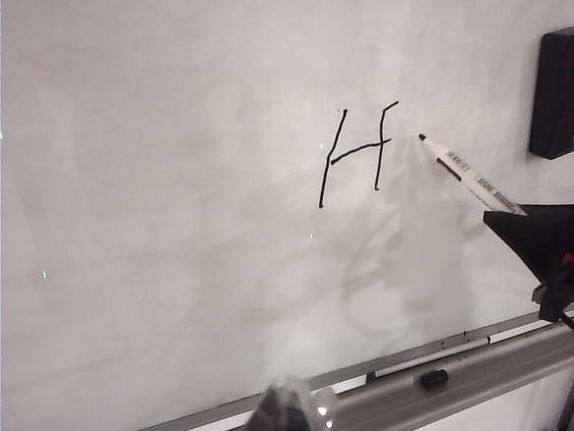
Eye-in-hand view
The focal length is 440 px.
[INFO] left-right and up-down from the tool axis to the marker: Right: 14.4 centimeters, up: 3.6 centimeters.
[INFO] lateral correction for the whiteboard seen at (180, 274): Left: 10.3 centimeters.
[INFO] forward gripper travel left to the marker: 19.5 centimeters.
